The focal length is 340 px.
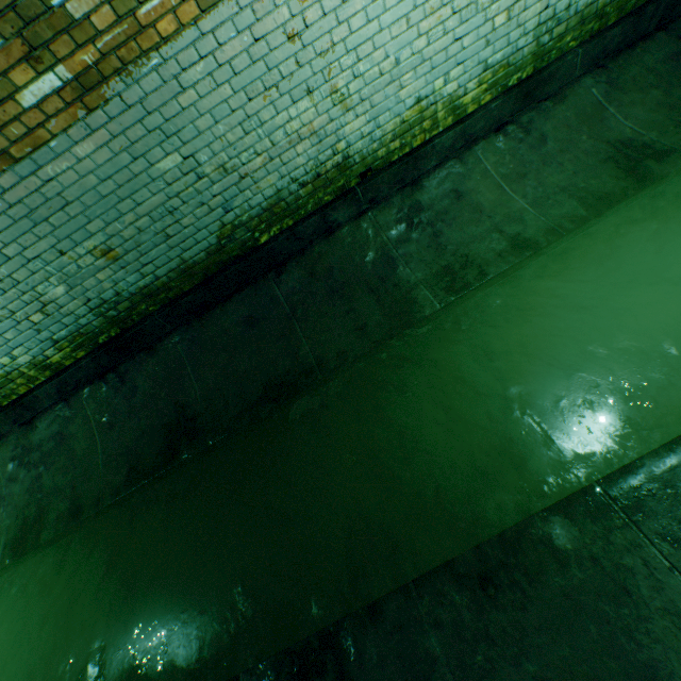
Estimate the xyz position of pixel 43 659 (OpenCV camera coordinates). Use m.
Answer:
(-2.48, 2.66, 2.84)

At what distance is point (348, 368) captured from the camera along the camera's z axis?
3.19m

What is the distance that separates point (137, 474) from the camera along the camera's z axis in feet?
11.0

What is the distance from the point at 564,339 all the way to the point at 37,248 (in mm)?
4352

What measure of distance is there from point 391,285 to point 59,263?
3005 mm

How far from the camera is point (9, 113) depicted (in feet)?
7.35

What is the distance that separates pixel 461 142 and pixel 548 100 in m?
0.95

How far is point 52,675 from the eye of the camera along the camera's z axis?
274cm

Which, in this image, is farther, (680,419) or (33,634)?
(33,634)

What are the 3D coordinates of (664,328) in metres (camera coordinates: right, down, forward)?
(2.31, -0.09, 2.43)

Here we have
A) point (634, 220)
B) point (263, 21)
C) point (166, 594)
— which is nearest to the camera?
point (263, 21)

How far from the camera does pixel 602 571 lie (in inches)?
70.9

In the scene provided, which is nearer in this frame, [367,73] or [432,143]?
[367,73]

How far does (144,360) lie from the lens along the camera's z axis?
12.3 ft

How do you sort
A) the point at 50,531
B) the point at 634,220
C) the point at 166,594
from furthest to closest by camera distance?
1. the point at 50,531
2. the point at 634,220
3. the point at 166,594

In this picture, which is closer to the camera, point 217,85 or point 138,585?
point 217,85

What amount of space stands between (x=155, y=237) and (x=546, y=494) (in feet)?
12.2

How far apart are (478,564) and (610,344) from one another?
1.81 meters

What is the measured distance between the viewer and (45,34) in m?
2.06

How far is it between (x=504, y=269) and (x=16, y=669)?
213 inches

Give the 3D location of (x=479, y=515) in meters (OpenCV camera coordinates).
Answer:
(0.92, 1.16, 2.25)

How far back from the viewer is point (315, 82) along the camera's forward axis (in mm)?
2773

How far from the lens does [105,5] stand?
2.07 m
